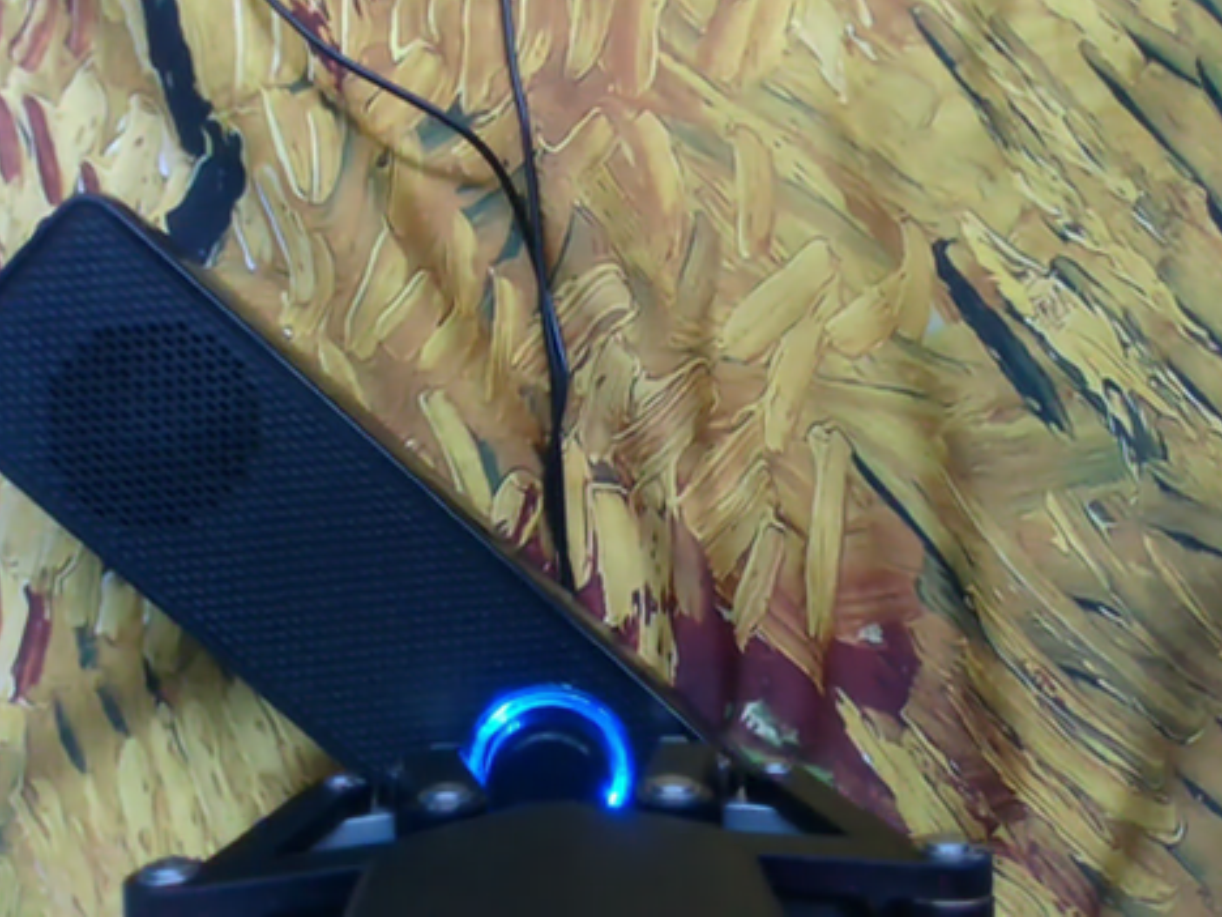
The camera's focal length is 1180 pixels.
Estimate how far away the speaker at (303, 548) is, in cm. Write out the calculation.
Real span ≈ 5.9 cm
Edge pixels: (213, 652), (391, 450)
Apparent span = √((391 − 213)² + (652 − 450)²) = 269 px
Depth = focal length × real span ÷ apparent span = 1180 × 5.9 ÷ 269 = 25.9 cm
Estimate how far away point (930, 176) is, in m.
0.328
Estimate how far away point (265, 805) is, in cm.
31.1
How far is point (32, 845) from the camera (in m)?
0.305
